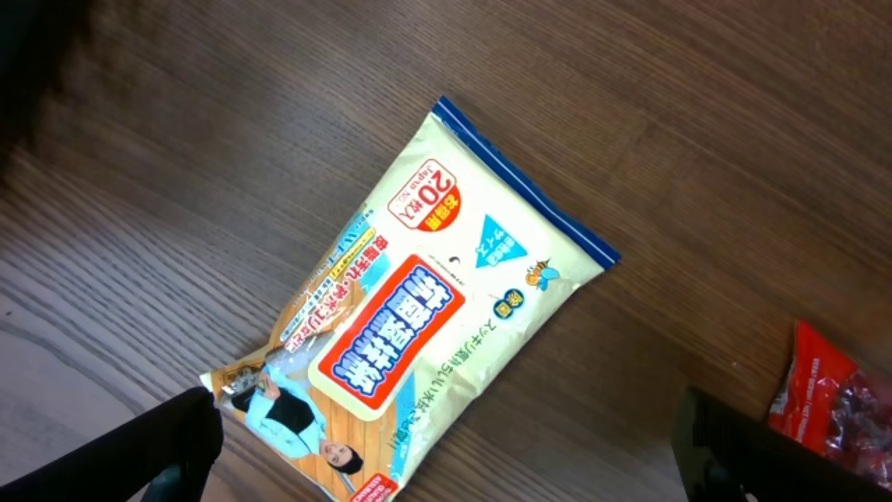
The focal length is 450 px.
[request] Is the gap between the fingertips and the snack packet at <456, 260> smaller than 100 mm? Return a boolean.
[reply] false
